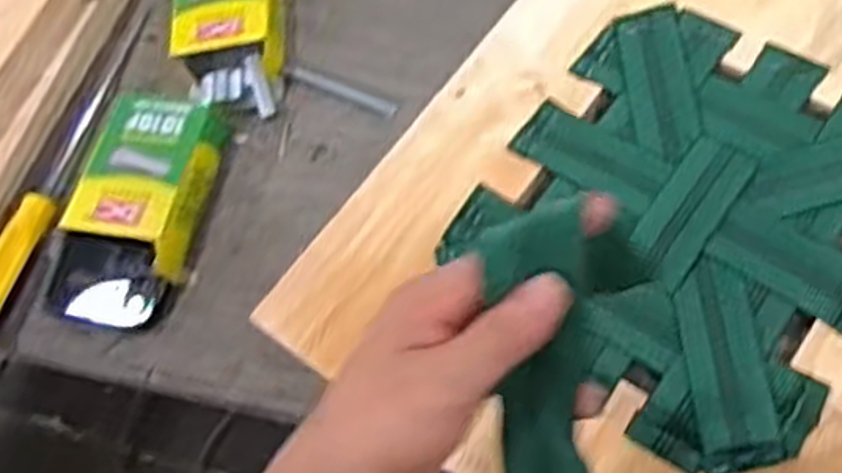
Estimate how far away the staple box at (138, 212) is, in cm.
72.5
